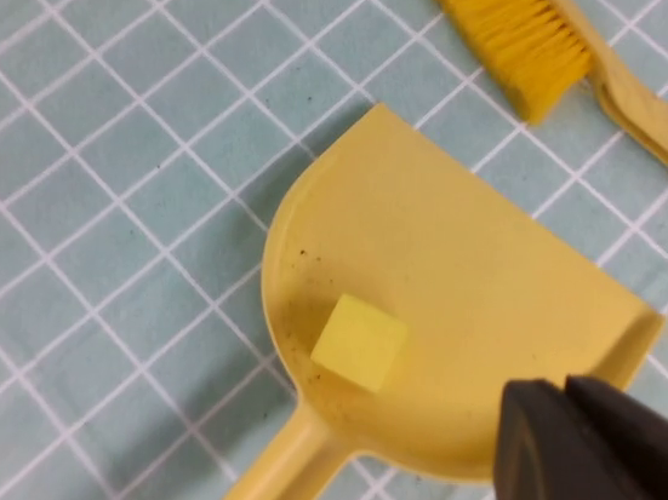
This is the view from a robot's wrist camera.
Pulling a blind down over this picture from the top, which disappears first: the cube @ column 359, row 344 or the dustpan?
the dustpan

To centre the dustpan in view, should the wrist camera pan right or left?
right

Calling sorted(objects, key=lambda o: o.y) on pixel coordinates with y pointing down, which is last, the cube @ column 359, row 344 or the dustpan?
the cube

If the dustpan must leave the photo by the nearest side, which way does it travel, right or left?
right

